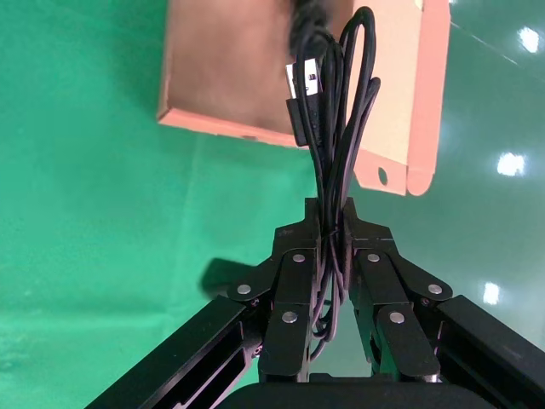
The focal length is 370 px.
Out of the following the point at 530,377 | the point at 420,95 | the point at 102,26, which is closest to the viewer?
the point at 530,377

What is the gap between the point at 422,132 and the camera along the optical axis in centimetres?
46.8

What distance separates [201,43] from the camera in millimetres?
342

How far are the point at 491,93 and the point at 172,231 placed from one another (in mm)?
497

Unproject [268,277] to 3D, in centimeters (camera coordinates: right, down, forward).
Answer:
(-0.1, 2.1, 10.6)

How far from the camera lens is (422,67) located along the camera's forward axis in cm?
46.4

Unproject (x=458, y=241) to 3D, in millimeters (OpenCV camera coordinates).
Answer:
(268, 53, 510)

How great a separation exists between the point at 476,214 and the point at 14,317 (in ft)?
1.808

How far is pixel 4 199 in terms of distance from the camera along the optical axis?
0.289m

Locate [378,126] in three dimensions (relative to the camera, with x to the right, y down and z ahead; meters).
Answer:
(0.127, -0.093, 0.434)

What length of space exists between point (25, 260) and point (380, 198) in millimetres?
353

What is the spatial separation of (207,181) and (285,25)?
0.580 ft

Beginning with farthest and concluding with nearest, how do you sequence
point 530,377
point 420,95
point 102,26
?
1. point 420,95
2. point 102,26
3. point 530,377

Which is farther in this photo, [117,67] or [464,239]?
[464,239]

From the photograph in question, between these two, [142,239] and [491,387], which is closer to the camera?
[491,387]

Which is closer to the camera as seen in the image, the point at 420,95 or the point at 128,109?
the point at 128,109

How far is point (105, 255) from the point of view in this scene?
0.318 meters

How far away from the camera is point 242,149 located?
0.364 m

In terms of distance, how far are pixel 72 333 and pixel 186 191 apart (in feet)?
0.479

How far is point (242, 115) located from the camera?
14.23 inches

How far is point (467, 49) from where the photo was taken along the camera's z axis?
19.77 inches

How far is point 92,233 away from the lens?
0.314 metres

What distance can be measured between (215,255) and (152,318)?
7.6cm
